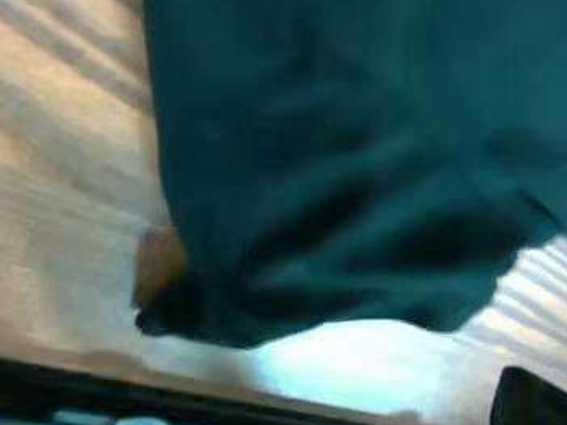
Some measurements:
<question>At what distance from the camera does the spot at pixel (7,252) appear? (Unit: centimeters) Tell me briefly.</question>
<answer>The spot at pixel (7,252) sits about 16.1 centimetres away.</answer>
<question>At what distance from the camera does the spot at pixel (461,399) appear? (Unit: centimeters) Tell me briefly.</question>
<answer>The spot at pixel (461,399) sits about 32.9 centimetres away.</answer>
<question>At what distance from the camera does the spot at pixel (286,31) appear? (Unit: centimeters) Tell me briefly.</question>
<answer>The spot at pixel (286,31) sits about 14.5 centimetres away.</answer>
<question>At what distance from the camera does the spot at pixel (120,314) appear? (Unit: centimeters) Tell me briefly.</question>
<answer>The spot at pixel (120,314) sits about 19.4 centimetres away.</answer>
